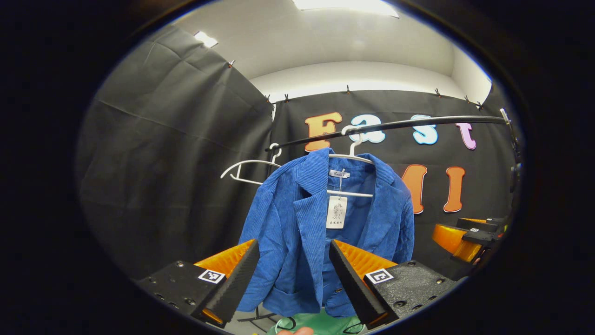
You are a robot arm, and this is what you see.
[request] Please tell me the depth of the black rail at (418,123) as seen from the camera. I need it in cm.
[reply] The black rail at (418,123) sits about 23.0 cm away.
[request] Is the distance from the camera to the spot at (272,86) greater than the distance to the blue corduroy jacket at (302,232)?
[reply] yes
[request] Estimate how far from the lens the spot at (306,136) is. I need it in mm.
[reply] That's 1012 mm.
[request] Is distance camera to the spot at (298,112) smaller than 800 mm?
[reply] no
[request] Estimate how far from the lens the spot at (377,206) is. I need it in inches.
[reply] 11.7 in, roughly.
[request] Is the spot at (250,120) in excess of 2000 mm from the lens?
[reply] no
